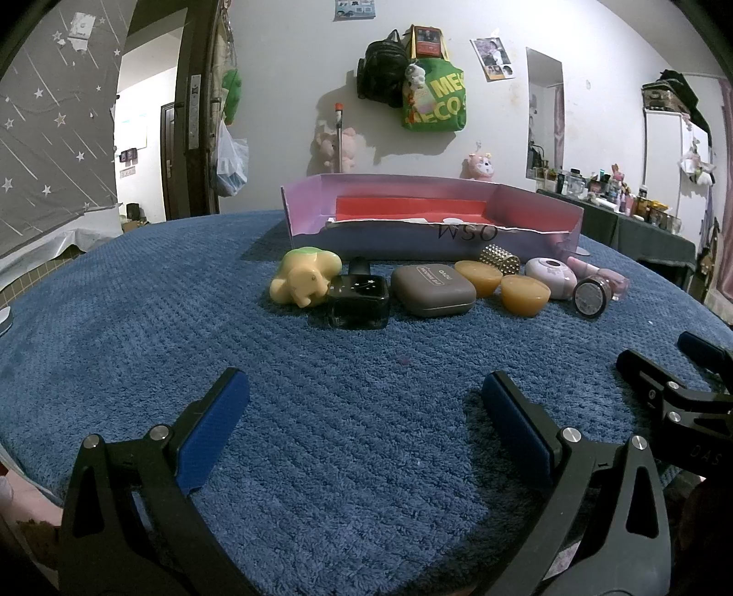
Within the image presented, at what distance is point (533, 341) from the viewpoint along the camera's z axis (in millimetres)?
141

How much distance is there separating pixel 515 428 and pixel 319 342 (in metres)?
0.101

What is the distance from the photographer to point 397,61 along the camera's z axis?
914mm

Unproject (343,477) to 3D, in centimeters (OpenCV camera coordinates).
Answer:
(-0.7, 5.9, 7.6)

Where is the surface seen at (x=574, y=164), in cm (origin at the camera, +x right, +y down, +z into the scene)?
(134.7, -81.8, 130.2)

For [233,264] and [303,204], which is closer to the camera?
[233,264]

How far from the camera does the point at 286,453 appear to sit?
0.084 meters

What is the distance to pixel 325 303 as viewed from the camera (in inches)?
7.02

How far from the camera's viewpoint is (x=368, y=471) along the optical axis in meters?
0.079

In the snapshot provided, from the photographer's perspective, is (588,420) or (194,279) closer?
(588,420)

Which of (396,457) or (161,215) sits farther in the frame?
(161,215)

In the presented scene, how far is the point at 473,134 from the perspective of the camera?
1255mm

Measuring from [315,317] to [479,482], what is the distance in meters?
0.123

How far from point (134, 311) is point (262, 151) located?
1.376 meters

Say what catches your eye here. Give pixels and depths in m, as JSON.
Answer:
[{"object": "black square bottle", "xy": [360, 303], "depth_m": 0.150}, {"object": "pink box", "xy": [431, 239], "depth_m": 0.235}, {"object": "yellow toy", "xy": [305, 280], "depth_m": 0.158}, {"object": "blue cloth", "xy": [138, 321], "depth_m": 0.148}, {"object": "grey case", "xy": [433, 289], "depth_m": 0.161}]

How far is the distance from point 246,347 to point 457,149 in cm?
150.0

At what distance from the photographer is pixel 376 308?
5.93 inches

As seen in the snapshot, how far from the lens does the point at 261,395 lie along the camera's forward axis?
107 mm
